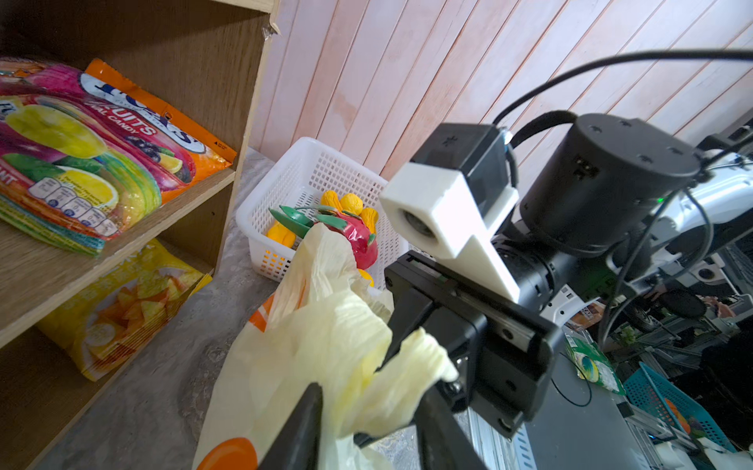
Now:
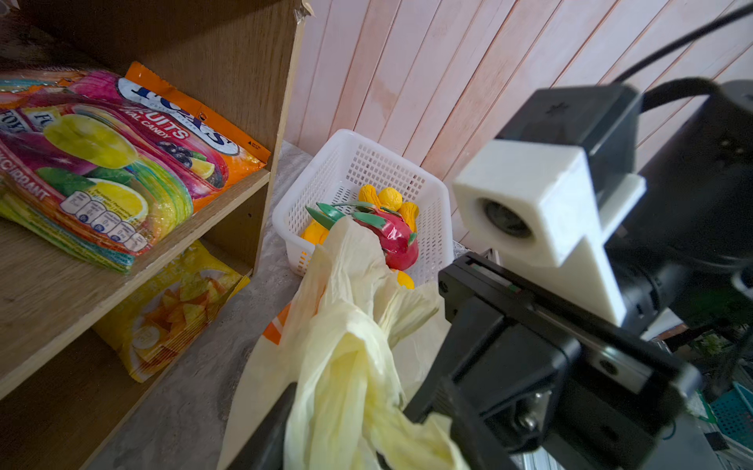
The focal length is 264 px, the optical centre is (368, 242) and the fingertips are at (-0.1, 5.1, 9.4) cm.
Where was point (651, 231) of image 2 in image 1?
[543, 228]
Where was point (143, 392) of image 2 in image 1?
[95, 392]
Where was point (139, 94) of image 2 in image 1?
[103, 90]
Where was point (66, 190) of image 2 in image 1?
[34, 175]
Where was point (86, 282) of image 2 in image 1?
[53, 265]
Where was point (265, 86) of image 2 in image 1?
[232, 92]
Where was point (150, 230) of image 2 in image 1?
[120, 217]
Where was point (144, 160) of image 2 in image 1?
[113, 152]
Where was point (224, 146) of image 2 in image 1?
[191, 144]
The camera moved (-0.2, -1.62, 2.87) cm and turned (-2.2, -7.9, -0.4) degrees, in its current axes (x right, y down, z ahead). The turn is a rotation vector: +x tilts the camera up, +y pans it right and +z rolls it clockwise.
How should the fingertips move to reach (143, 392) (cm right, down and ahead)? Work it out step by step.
Same point in image 1: (95, 392)
Lens distortion: small
Corrected for the turn = (95, 392) rotated by (2.2, 7.9, 0.4) degrees = (165, 361)
Disparity in y = 361 - 392 = -31 px
Pixels from centre = 361 - 242 = 119 px
Depth = (focal length * move down - pixels from centre * move ahead) / disparity = (264 * (-1.62) - 119 * 2.87) / (-31) = (-427.68 - 341.53) / (-31) = -769.21 / (-31) = 24.8 cm
Right of the camera ≈ -21.3 cm
Down from the camera ≈ 13.2 cm
From the fingertips = (right, down, depth) - fingertips = (-21.3, 13.2, 24.8) - (-0.1, 5.1, 9.4) = (-21.2, 8.1, 15.4) cm
Between the fingers? no
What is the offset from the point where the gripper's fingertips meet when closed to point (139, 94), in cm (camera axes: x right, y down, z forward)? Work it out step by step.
Same point in image 1: (103, 90)
Lens distortion: small
Corrected for the turn = (103, 90) rotated by (2.2, 7.9, 0.4) degrees = (164, 93)
Disparity in x = 164 - 139 = 25 px
Pixels from centre = 164 - 368 = -204 px
Depth = (focal length * move right - pixels from centre * move ahead) / disparity = (264 * (-0.2) - (-204) * 2.87) / 25 = (-52.8 - (-585.48)) / 25 = 532.68 / 25 = 21.3 cm
Right of the camera ≈ -18.5 cm
Down from the camera ≈ -11.2 cm
From the fingertips = (right, down, depth) - fingertips = (-18.5, -11.2, 21.3) - (-0.1, 5.1, 9.4) = (-18.4, -16.3, 11.9) cm
Between the fingers? no
